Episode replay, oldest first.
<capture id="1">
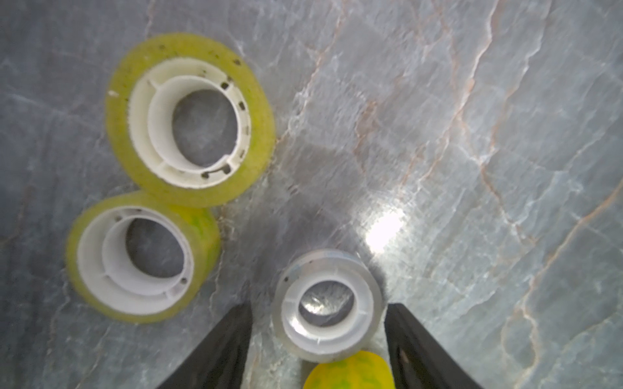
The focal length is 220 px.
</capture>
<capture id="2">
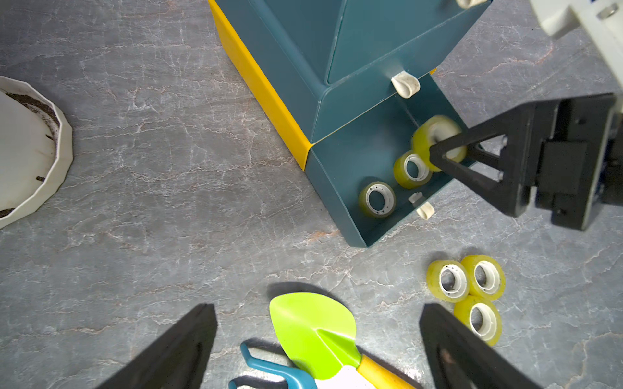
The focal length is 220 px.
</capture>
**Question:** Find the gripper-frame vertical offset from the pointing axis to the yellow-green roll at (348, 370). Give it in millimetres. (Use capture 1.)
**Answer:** 21mm down.

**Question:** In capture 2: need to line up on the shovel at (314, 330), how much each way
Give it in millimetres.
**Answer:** 0mm to the left and 144mm down.

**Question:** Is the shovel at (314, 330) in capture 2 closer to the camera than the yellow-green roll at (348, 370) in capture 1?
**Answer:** No.

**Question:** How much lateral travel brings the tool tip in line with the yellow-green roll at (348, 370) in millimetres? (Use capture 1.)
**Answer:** 15mm to the right.

